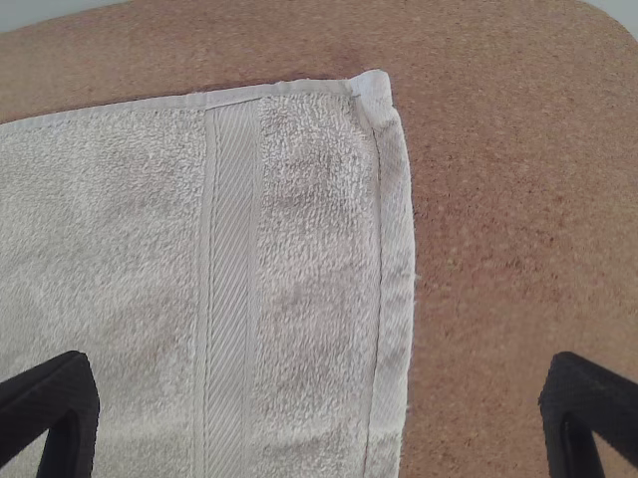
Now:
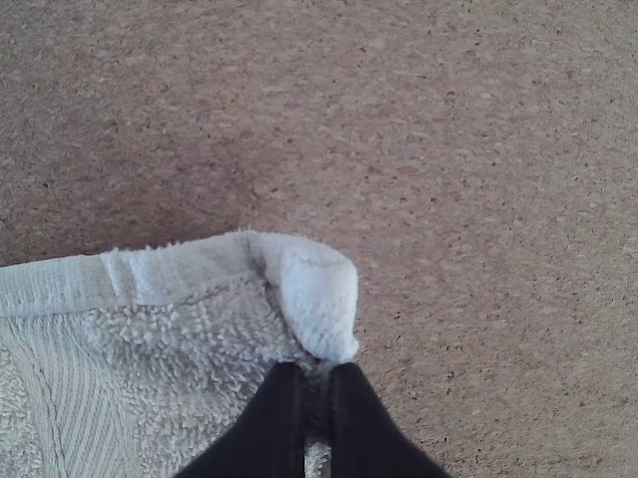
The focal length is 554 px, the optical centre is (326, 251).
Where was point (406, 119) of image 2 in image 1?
[428, 47]
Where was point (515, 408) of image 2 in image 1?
[488, 183]
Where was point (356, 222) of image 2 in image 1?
[406, 83]
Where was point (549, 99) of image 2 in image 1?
[495, 42]
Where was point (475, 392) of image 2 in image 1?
[463, 169]
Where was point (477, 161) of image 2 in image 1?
[459, 64]
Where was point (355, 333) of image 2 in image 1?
[403, 130]
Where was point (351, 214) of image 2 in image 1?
[403, 80]
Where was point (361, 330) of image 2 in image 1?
[406, 129]
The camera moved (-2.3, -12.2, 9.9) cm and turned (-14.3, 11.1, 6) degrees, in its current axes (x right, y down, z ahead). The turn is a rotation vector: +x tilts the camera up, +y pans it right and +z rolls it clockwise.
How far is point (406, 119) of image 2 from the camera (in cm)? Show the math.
Match in image 1: (428, 47)
Lens distortion: too large to triangulate
Depth: about 10.0 cm
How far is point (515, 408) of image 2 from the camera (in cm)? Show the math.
Match in image 1: (488, 183)
Lens distortion: too large to triangulate
Depth: about 11.2 cm
